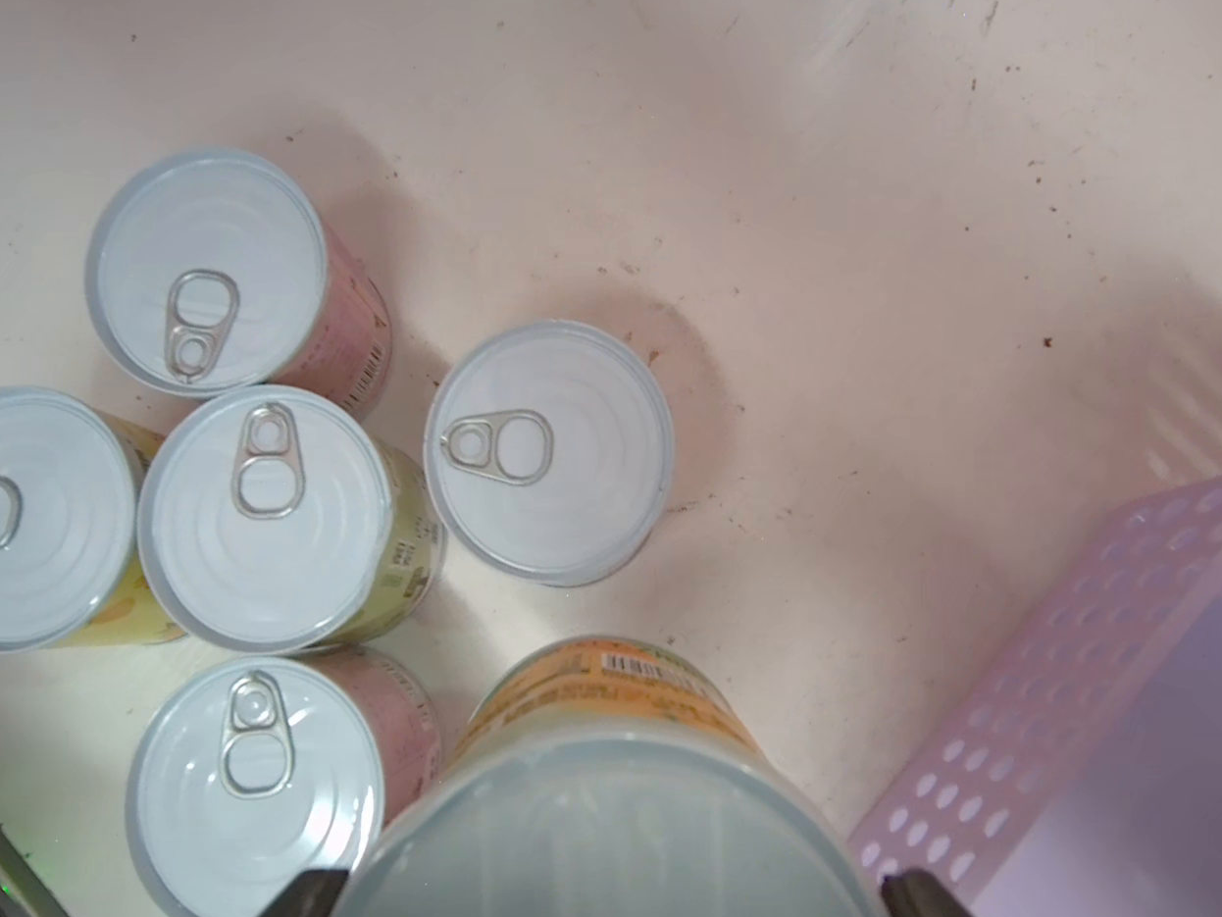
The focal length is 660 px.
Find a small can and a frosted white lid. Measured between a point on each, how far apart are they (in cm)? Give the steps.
Small can: pixel (230, 293), depth ≈ 20.2 cm
Frosted white lid: pixel (551, 382), depth ≈ 20.0 cm
Difference in the image plane ≈ 10.1 cm
Depth difference = 20.2 - 20.0 = 0.2 cm
Total distance = sqrt(difference in the image plane^2 + depth difference^2) = sqrt(10.1^2 + 0.2^2) = 10.1 cm
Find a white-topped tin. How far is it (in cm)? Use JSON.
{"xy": [289, 534], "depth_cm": 19.5}
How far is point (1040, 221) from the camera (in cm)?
26.8
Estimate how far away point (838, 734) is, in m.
0.249
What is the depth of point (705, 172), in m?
0.269
